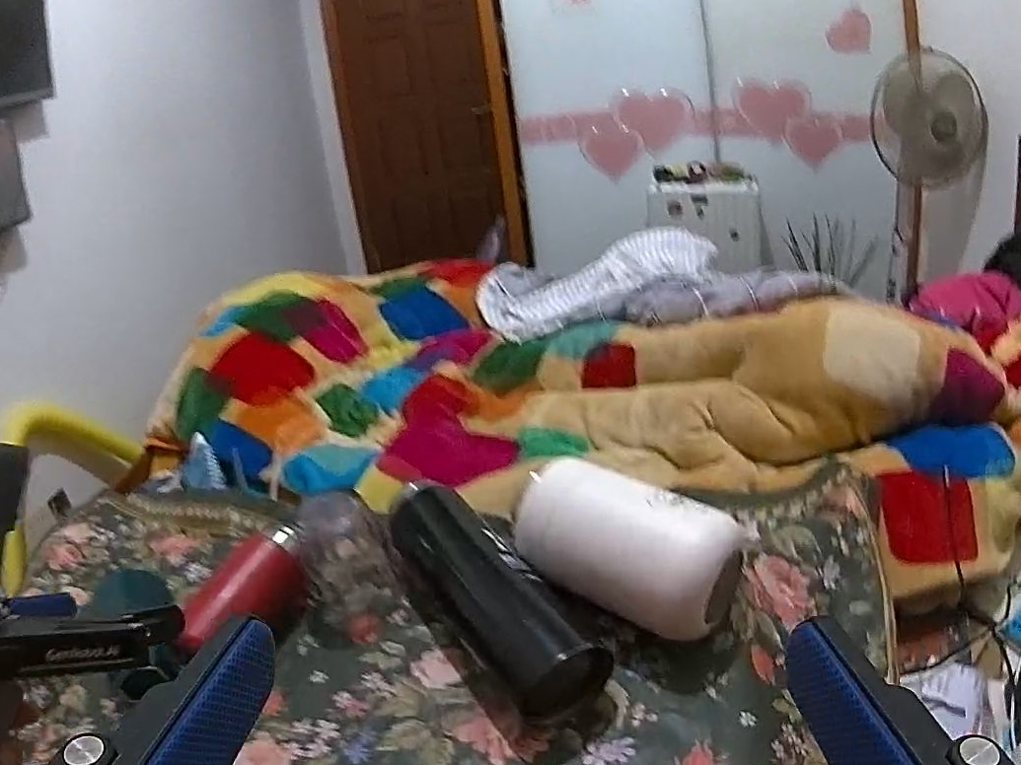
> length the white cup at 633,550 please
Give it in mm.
147 millimeters
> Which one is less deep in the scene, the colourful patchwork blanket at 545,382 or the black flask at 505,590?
the black flask
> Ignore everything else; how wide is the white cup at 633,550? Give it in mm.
80 millimeters
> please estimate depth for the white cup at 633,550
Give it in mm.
345 millimeters
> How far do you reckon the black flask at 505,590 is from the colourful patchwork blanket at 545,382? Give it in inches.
21.8 inches
